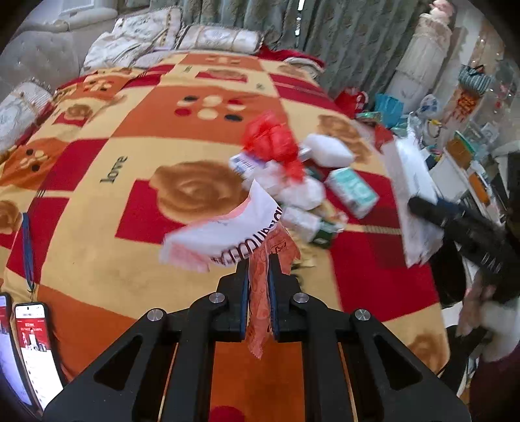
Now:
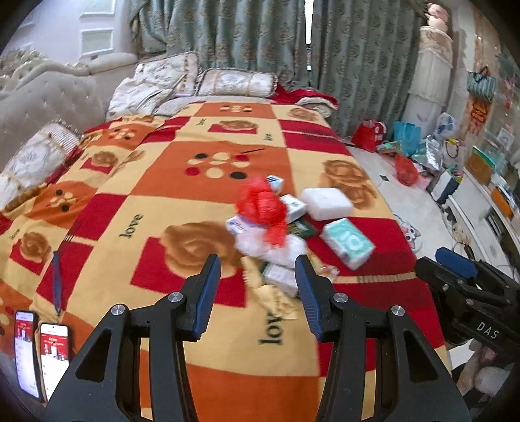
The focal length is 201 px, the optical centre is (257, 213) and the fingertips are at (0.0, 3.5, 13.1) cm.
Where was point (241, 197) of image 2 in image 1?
[250, 132]
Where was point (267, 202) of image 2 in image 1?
[282, 137]
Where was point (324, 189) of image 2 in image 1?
[327, 137]
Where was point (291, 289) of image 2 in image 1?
[308, 233]
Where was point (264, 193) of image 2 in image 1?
[277, 128]
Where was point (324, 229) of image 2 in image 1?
[330, 175]
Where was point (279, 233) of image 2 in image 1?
[297, 169]
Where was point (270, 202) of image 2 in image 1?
[285, 137]
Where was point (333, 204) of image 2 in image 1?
[338, 151]
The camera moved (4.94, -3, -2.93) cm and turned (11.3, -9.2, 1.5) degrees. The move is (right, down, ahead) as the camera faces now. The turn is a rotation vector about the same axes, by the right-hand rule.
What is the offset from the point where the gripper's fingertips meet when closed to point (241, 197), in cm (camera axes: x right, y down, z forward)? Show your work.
Same point in image 1: (250, 132)
Lens distortion: small
Without the rotation = (250, 132) rotated by (-11.3, 9.2, -1.5) degrees = (280, 175)
Parallax in x = 280 - 241 = 39 px
Pixels from centre = 280 - 257 = 23 px
Depth = (focal length * move right - pixels from centre * move ahead) / parallax = (201 * 4.94 - 23 * (-2.93)) / 39 = (992.94 - (-67.39)) / 39 = 1060.33 / 39 = 27.2 cm
Right of the camera = (x - centre x) * depth / focal length = (241 - 257) * 27.2 / 201 = -2.2 cm
Down from the camera = (y - centre y) * depth / focal length = (197 - 213) * 27.2 / 201 = -2.2 cm
Offset = (right, down, depth) - fingertips = (-2.2, -2.2, 27.2) - (0.0, 3.5, 13.1) = (-2.2, -5.7, 14.1) cm
Between the fingers? no
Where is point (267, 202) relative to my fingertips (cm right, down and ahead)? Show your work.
Same point in image 1: (282, 137)
Lens distortion: small
Without the rotation = (282, 137) rotated by (-11.3, 9.2, -1.5) degrees = (312, 177)
Parallax in x = 312 - 267 = 45 px
Pixels from centre = 312 - 257 = 55 px
Depth = (focal length * move right - pixels from centre * move ahead) / parallax = (201 * 4.94 - 55 * (-2.93)) / 45 = (992.94 - (-161.15)) / 45 = 1154.09 / 45 = 25.6 cm
Right of the camera = (x - centre x) * depth / focal length = (267 - 257) * 25.6 / 201 = 1.3 cm
Down from the camera = (y - centre y) * depth / focal length = (202 - 213) * 25.6 / 201 = -1.4 cm
Offset = (right, down, depth) - fingertips = (1.3, -1.4, 25.6) - (0.0, 3.5, 13.1) = (1.3, -4.9, 12.5) cm
Between the fingers? no
